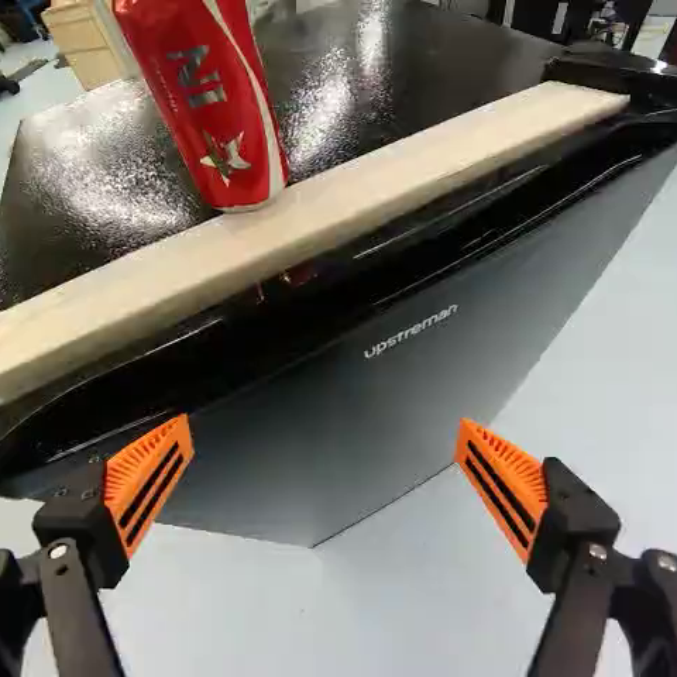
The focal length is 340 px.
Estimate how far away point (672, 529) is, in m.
0.71
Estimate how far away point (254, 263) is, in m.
0.19
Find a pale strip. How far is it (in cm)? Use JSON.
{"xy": [174, 278], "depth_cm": 18.7}
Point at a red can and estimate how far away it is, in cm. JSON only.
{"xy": [192, 45], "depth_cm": 13.9}
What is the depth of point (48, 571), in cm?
9.7
